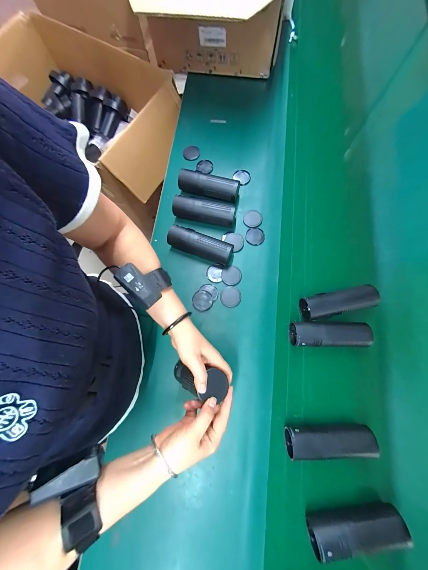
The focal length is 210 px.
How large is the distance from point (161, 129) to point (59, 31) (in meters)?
0.610

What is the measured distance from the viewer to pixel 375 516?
38.5 cm

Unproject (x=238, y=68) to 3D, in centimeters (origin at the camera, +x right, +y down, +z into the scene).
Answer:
(8.0, -72.1, 70.0)

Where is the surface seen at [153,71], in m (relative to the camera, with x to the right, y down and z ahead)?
(-0.204, -0.720, 0.707)

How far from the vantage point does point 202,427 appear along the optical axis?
0.289m

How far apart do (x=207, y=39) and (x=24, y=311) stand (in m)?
0.924

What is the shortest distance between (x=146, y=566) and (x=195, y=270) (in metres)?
0.621

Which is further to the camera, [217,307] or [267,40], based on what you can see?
[267,40]

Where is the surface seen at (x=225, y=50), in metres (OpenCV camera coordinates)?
(0.037, -0.742, 0.664)

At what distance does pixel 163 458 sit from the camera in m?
0.273

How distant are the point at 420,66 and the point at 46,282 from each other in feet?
5.847

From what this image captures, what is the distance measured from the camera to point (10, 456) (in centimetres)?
15.2

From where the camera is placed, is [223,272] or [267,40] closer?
[223,272]

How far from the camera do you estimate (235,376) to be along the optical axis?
50.4 cm

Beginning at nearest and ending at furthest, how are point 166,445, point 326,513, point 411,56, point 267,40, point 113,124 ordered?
point 166,445, point 326,513, point 267,40, point 113,124, point 411,56

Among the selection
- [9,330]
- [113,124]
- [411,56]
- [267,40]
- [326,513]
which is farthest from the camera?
[411,56]

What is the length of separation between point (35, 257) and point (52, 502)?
284mm

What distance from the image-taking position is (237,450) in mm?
446

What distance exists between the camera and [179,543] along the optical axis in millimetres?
402

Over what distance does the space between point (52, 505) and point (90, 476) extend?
0.156 ft

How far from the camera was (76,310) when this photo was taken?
0.184m

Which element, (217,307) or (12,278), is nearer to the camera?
(12,278)

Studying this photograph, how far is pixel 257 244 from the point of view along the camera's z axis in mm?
559
